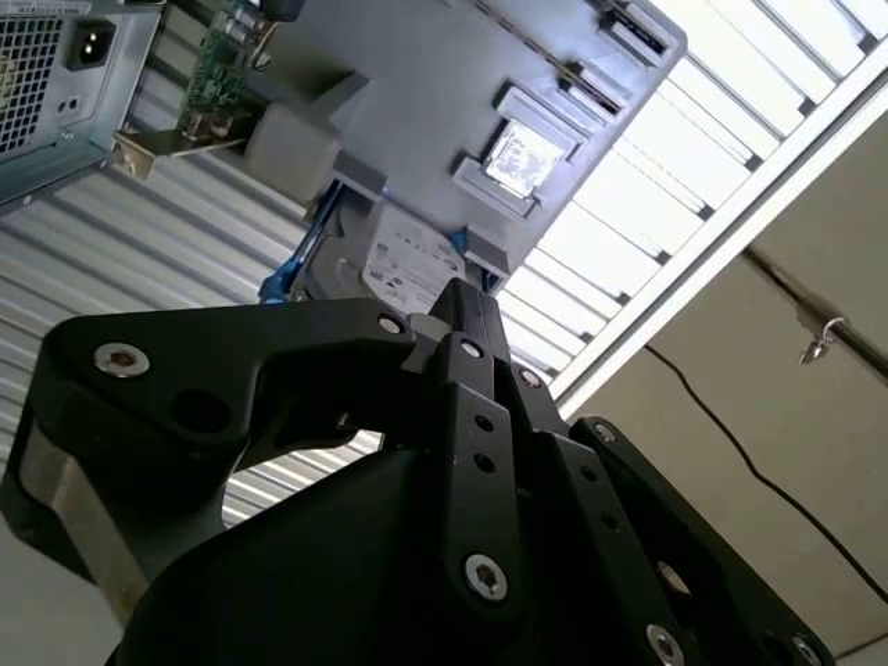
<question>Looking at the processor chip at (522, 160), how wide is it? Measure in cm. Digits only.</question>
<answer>3.7</answer>
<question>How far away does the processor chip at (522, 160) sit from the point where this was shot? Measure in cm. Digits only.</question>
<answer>32.8</answer>
